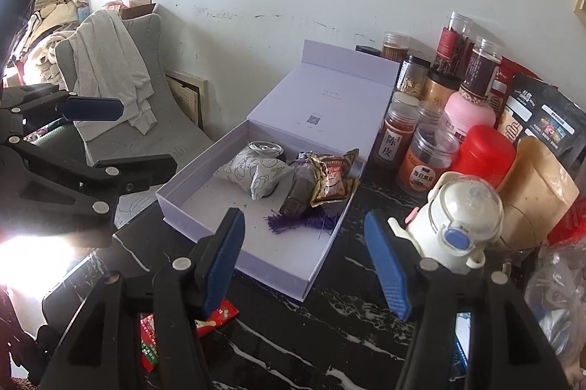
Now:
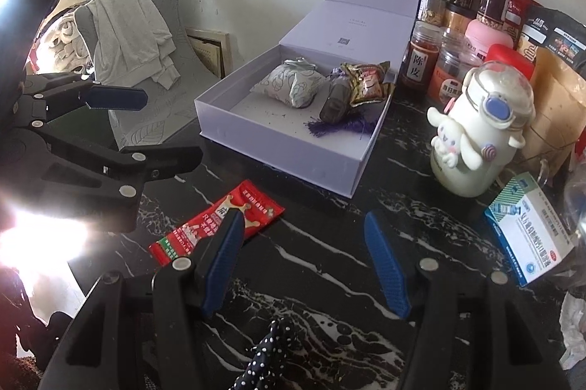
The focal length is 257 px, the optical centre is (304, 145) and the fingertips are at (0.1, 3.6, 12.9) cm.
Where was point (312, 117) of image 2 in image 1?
[273, 211]
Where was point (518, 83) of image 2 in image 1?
[486, 206]
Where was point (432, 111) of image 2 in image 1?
[392, 223]
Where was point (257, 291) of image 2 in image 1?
[214, 380]
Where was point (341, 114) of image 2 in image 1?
[302, 210]
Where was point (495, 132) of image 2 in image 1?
[452, 258]
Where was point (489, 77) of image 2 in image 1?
[455, 196]
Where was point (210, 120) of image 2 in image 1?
[172, 214]
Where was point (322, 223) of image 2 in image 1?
[273, 324]
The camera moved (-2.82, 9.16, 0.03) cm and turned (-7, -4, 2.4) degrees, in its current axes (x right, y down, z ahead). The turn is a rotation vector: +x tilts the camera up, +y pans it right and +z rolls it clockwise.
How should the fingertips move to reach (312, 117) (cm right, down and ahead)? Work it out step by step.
Same point in image 1: (273, 211)
Lens distortion: small
With the camera's turn undone = (273, 211) rotated by (7, 4, -2.4) degrees = (294, 179)
Parallax in y = 179 - 117 = 62 px
Pixels from centre = 179 - 145 = 34 px
Depth = (focal length * move down - pixels from centre * move ahead) / parallax = (257 * 9.16 - 34 * 0.03) / 62 = (2354.12 - 1.02) / 62 = 2353.1 / 62 = 38.0 cm
Right of the camera = (x - centre x) * depth / focal length = (312 - 304) * 38.0 / 257 = 1.2 cm
Down from the camera = (y - centre y) * depth / focal length = (117 - 145) * 38.0 / 257 = -4.1 cm
From the fingertips = (right, down, depth) - fingertips = (1.2, -4.1, 38.0) - (0.1, 3.6, 12.9) = (1.1, -7.7, 25.1) cm
Would closing now pinch that exact spot? no
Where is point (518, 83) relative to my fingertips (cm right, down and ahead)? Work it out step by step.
Same point in image 1: (486, 206)
Lens distortion: too large to triangulate
Depth by eye ≈ 18.6 cm
Right of the camera ≈ 21.7 cm
Down from the camera ≈ -6.2 cm
From the fingertips = (right, down, depth) - fingertips = (21.7, -6.2, 18.6) - (0.1, 3.6, 12.9) = (21.6, -9.8, 5.7) cm
Would closing now pinch that exact spot? no
